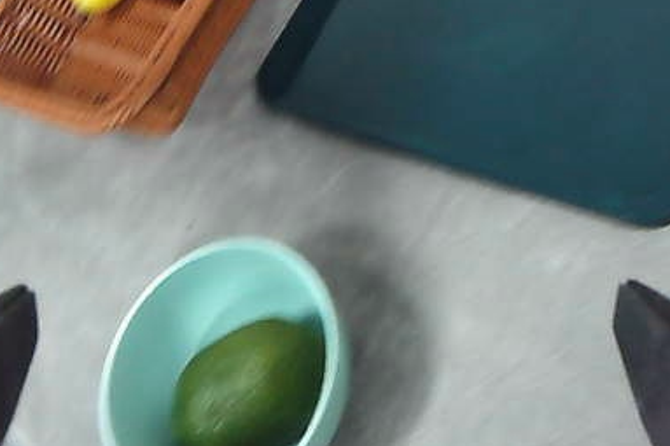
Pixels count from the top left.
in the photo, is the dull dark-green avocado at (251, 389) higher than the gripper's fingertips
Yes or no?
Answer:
No.
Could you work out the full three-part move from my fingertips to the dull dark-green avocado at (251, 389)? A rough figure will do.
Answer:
The displacement from the fingertips to the dull dark-green avocado at (251, 389) in the end-effector frame is 3cm to the left, 16cm down and 18cm forward.
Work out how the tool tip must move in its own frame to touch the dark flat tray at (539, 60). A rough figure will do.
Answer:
Using the gripper's own axes, the move from the fingertips to the dark flat tray at (539, 60) is 11cm to the right, 5cm down and 30cm forward.
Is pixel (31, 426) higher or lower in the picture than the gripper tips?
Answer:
In the picture, pixel (31, 426) appears lower than the gripper tips.
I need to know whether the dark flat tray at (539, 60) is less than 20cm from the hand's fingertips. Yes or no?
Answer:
no
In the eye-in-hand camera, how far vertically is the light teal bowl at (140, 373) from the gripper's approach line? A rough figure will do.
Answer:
For the arm to point straight at the light teal bowl at (140, 373), its up/down shift in the gripper's own frame is 18cm down.
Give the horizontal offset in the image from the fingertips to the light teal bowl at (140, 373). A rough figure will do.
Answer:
Relative to the jaws, the side-to-side position of the light teal bowl at (140, 373) is 9cm to the left.
